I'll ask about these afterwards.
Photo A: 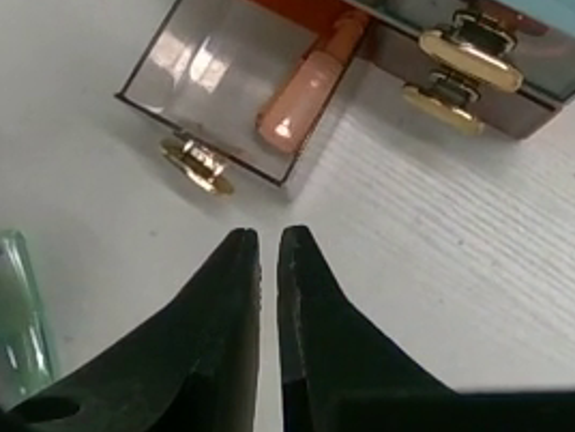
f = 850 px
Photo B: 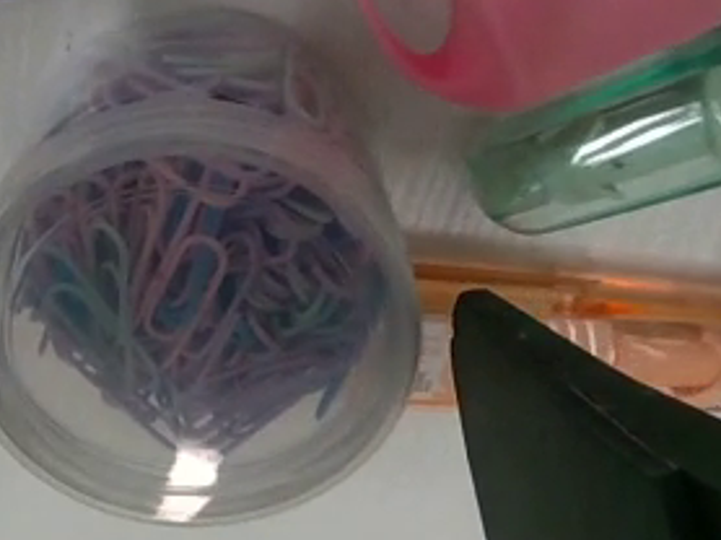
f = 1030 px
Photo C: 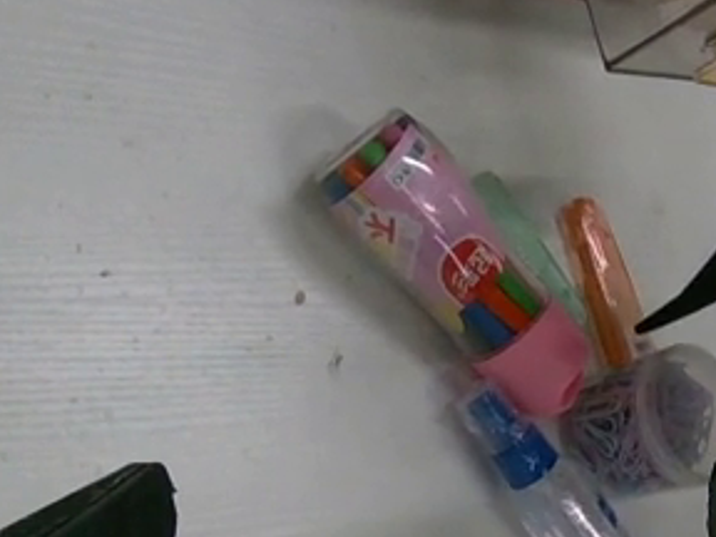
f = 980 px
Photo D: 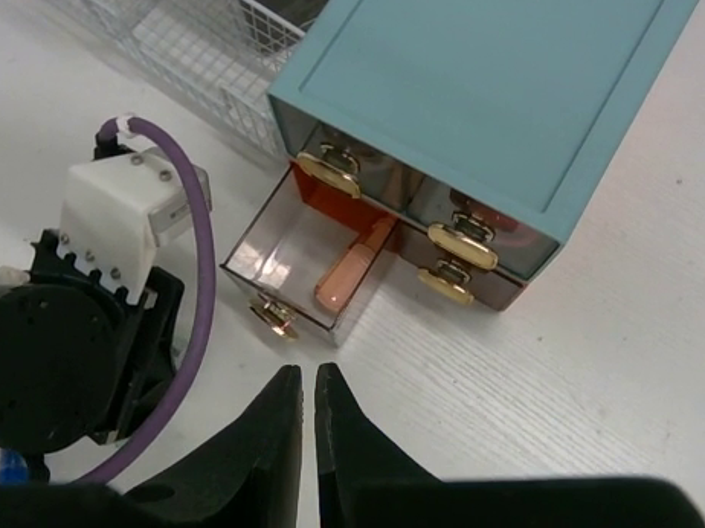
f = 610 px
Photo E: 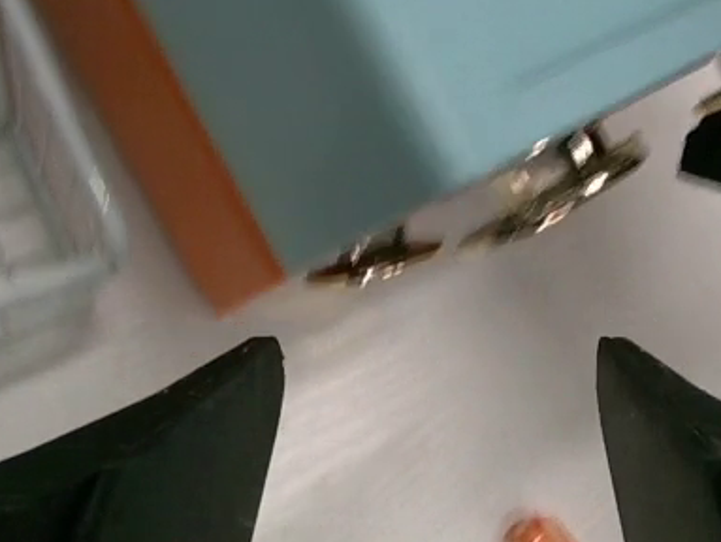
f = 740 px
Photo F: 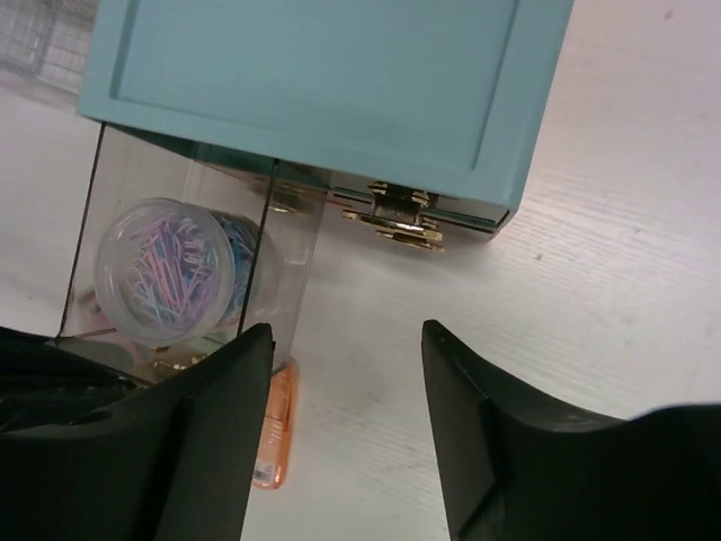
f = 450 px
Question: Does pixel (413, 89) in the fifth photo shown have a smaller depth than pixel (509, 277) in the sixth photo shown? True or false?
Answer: true

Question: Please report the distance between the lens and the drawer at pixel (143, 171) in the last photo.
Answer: about 32.8 cm

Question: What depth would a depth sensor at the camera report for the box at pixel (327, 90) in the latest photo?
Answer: about 14.3 cm

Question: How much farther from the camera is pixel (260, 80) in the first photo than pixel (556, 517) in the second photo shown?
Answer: 30.3 cm

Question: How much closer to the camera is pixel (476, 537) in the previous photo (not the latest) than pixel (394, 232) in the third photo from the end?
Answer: 14.2 cm

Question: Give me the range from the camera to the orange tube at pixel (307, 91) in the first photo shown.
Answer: about 37.3 cm

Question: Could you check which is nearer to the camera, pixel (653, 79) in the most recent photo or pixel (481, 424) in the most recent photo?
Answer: pixel (481, 424) in the most recent photo

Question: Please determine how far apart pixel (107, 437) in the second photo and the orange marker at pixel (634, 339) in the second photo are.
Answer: about 9.5 cm

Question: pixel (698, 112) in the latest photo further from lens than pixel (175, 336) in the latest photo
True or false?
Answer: true

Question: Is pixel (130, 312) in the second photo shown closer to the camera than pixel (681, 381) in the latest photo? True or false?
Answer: true

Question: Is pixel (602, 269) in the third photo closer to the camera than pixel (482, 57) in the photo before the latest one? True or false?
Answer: false

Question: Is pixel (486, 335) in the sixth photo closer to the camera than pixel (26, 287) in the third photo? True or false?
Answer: true

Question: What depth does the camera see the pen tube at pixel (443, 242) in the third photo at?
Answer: about 35.9 cm

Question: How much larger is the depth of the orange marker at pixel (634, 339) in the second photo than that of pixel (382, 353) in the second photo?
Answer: about 4.9 cm

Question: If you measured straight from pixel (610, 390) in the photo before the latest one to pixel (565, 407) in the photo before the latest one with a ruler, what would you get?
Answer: about 14.1 cm

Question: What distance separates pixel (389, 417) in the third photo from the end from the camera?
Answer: about 39.5 cm

